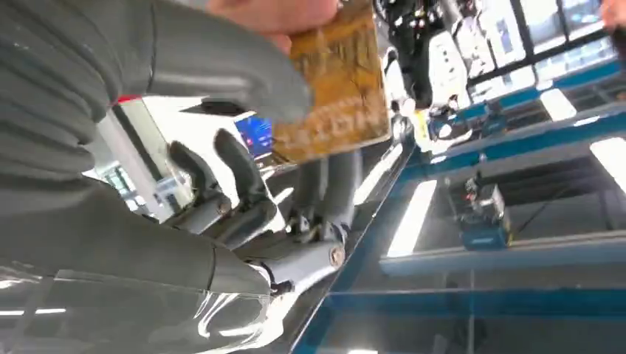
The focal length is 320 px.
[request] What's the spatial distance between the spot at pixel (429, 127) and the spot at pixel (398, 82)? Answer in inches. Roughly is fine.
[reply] 15
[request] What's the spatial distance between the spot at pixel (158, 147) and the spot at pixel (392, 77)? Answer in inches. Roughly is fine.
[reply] 101
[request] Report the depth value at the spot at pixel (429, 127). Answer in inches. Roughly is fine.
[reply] 78
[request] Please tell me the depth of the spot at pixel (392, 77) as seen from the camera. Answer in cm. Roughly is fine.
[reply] 178
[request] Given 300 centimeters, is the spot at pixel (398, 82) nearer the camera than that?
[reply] Yes.
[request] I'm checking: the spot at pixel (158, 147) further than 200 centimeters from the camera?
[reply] Yes.
